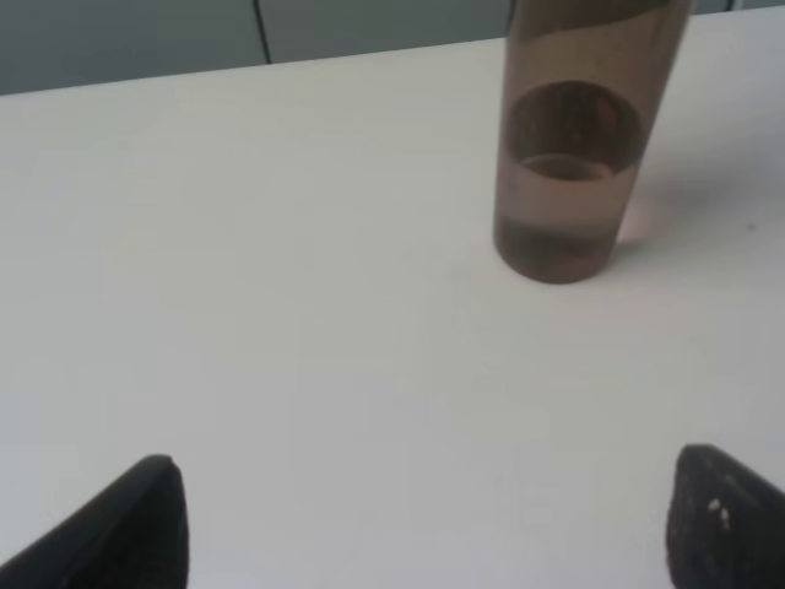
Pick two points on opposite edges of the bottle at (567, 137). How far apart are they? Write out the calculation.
Physical span ≈ 5.9 cm
Opposite edges: (501, 132), (645, 143)
Span in pixels = √((645 − 501)² + (143 − 132)²) = 144 px
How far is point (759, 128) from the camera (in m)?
0.433
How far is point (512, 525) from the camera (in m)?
0.299
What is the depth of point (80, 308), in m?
0.380
